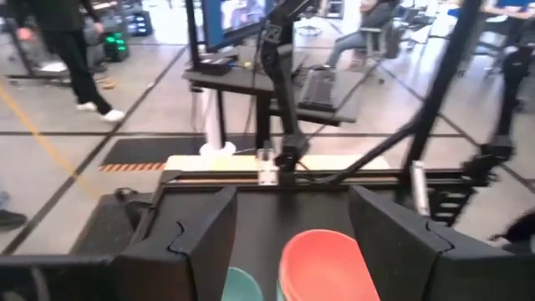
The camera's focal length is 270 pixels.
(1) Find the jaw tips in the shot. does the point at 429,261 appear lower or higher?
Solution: lower
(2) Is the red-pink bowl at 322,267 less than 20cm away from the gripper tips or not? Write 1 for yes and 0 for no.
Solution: 0
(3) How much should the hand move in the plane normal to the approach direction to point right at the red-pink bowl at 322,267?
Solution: 7.4cm to the right, 26.8cm down
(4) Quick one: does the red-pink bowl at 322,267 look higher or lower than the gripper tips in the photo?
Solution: lower
